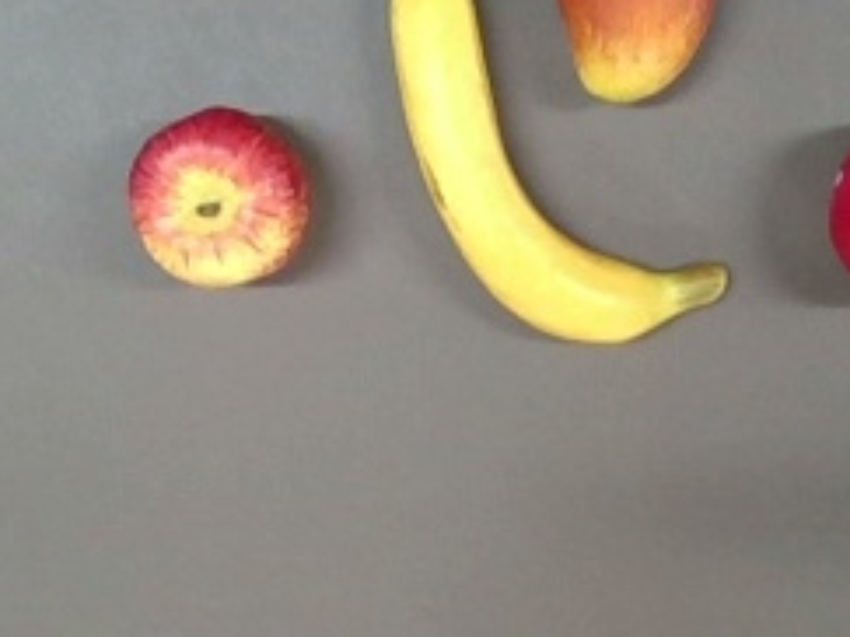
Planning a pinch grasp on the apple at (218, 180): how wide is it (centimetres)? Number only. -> 7.1
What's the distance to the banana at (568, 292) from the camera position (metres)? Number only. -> 0.564
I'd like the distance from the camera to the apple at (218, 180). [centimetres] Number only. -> 53.6
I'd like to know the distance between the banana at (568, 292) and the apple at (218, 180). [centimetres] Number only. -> 14.9
